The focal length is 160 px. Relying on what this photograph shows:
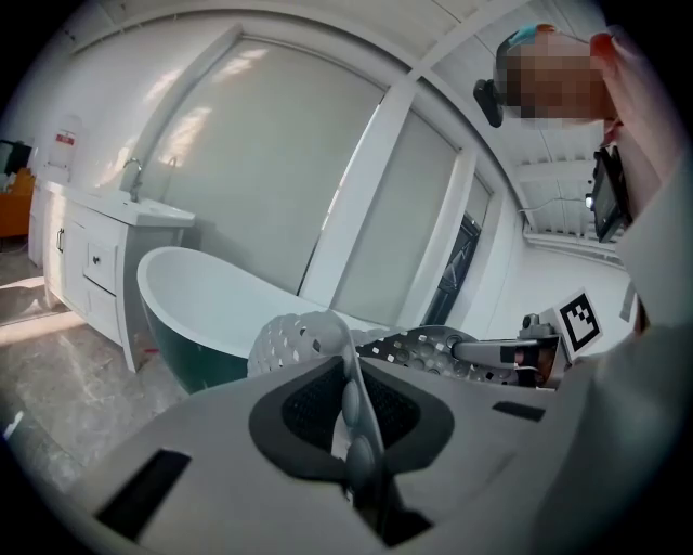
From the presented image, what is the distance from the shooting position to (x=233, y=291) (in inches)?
32.53

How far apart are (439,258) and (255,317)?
5.020ft

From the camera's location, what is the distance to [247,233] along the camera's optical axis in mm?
1017

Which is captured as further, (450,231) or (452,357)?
(450,231)

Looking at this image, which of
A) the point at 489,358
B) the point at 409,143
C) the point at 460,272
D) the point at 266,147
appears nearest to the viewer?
the point at 489,358

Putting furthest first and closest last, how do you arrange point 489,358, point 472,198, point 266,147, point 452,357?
point 472,198 → point 266,147 → point 452,357 → point 489,358

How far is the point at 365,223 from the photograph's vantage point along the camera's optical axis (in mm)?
1268

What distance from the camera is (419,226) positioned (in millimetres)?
1429

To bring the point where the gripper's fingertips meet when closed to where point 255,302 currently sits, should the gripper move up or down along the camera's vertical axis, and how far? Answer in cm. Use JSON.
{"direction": "down", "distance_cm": 9.5}

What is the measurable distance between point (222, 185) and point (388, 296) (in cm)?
159.6

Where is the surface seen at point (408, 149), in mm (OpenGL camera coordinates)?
(583, 1178, -1216)

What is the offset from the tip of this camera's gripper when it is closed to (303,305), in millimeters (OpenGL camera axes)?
(-279, -126, -949)

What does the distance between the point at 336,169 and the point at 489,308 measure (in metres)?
2.605

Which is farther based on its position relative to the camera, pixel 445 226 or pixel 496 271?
pixel 496 271

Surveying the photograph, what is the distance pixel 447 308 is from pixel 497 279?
87.4 centimetres

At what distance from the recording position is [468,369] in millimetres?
178

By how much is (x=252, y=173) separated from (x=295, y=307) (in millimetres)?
957

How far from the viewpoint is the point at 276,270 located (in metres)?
1.139

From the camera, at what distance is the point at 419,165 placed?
4.219 feet

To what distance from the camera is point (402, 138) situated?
117.4 cm

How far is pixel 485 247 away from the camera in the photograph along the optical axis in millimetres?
1686

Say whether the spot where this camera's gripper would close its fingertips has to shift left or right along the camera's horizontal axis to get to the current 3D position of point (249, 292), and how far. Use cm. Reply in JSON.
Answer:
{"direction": "left", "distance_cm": 57.1}

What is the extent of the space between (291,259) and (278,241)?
160 millimetres

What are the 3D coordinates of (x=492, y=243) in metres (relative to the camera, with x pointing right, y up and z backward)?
(1.832, 0.433, -1.619)

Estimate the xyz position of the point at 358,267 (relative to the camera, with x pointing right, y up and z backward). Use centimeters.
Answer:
(11.6, 8.9, -133.8)

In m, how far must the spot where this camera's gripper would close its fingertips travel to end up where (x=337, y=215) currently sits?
1.052
